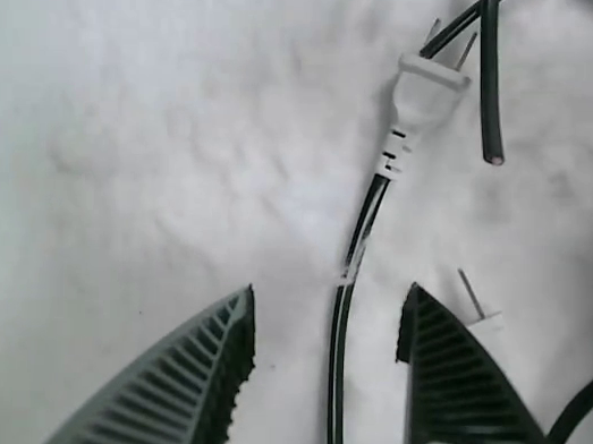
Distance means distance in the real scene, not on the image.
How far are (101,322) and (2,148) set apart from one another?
0.259ft

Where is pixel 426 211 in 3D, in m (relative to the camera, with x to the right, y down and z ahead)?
(0.041, -0.003, 0.163)

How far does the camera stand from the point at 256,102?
17.8 centimetres

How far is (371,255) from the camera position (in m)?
0.17

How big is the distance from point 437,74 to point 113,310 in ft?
0.44

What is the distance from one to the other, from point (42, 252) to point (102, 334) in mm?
39

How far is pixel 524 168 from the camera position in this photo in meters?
0.16

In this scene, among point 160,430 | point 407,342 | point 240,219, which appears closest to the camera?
point 160,430

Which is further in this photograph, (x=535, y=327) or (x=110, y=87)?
(x=110, y=87)

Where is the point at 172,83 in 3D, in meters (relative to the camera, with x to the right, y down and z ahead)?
(-0.045, -0.050, 0.184)

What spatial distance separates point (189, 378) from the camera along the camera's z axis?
9.5 centimetres

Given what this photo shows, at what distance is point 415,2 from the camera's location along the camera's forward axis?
17.1 cm

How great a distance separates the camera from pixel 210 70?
0.18m

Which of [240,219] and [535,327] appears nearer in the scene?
[535,327]

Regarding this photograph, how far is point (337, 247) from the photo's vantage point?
0.547 ft

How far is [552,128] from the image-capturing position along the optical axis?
158 mm

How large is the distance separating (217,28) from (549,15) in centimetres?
11.0

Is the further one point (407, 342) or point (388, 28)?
point (388, 28)

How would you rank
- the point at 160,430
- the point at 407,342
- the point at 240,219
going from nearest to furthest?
the point at 160,430, the point at 407,342, the point at 240,219

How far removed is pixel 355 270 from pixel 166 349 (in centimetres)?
7.7

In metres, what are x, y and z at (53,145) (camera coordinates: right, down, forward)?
(-0.091, -0.029, 0.191)

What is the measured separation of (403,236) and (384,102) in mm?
45

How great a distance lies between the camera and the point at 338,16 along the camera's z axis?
175 mm
